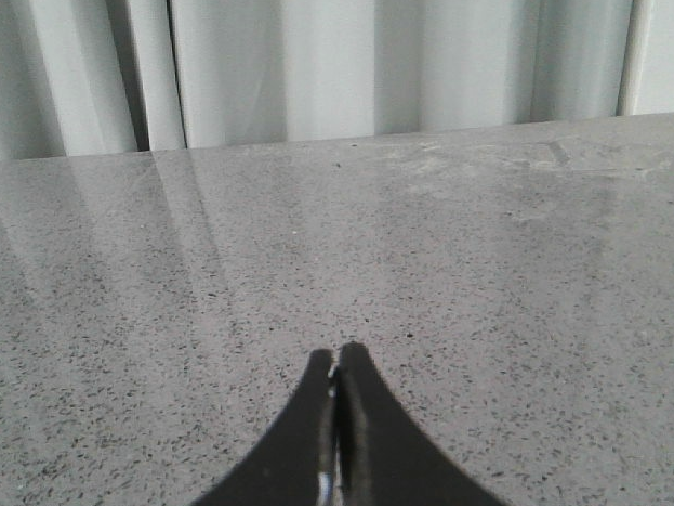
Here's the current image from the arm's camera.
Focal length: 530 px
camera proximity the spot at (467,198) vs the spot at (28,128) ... The spot at (467,198).
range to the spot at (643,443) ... 20.6 centimetres.
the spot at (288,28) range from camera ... 60.1 centimetres.
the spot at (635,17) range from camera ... 60.7 centimetres.
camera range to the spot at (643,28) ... 60.4 centimetres.
